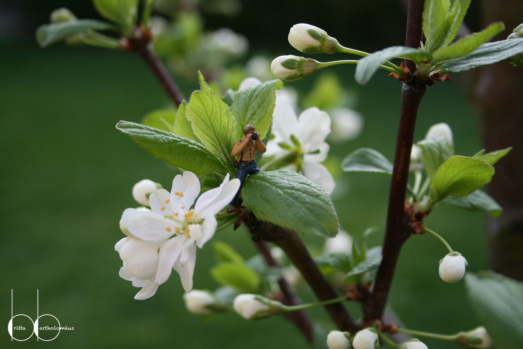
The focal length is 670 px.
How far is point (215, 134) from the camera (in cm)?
15.9
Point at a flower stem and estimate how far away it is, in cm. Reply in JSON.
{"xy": [314, 304], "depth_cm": 17.6}
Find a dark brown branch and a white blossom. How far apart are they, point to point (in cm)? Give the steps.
Dark brown branch: at (303, 267), depth ≈ 17.5 cm
White blossom: at (179, 223), depth ≈ 15.7 cm
Gap across the image ≈ 3.3 cm
Depth gap = 17.5 − 15.7 = 1.8 cm
Distance = √(gap across the image² + depth gap²) = √(3.3² + 1.8²) = 3.8 cm
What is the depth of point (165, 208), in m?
0.16
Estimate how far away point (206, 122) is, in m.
0.16
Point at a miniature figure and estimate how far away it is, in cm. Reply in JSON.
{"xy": [246, 155], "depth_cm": 15.5}
